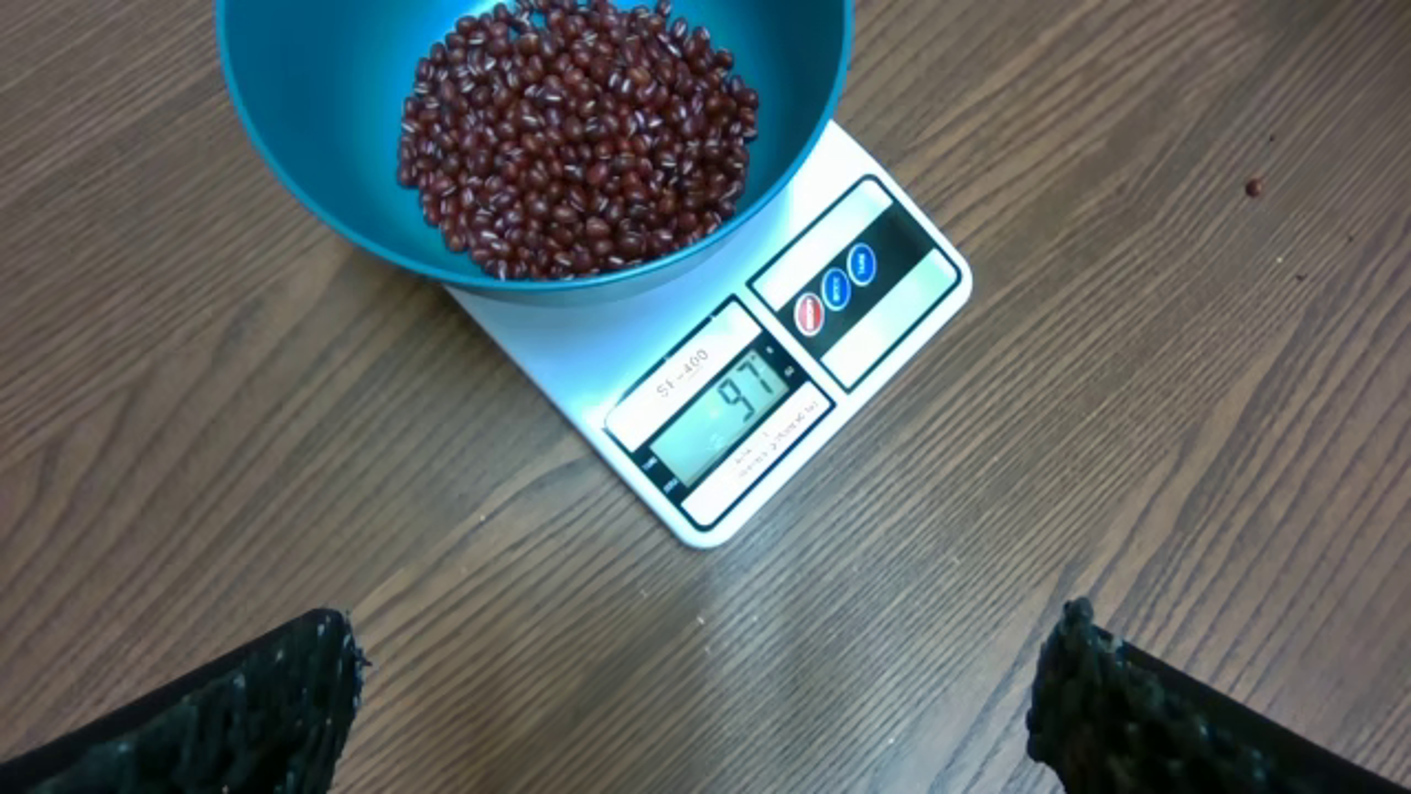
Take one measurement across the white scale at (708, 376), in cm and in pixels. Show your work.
Real span ~ 15.1 cm
Edges: (578, 427), (871, 156)
Span in pixels = sqrt((871 - 578)**2 + (427 - 156)**2) = 399 px
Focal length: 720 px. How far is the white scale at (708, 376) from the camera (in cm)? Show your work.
Depth = focal length * real span / span in pixels = 720 * 15.1 / 399 = 27.2 cm
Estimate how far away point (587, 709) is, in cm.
25.0
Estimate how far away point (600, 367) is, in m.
0.253
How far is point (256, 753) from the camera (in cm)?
7.7
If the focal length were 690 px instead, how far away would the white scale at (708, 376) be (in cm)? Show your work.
Depth = focal length * real span / span in pixels = 690 * 15.1 / 399 = 26.1 cm
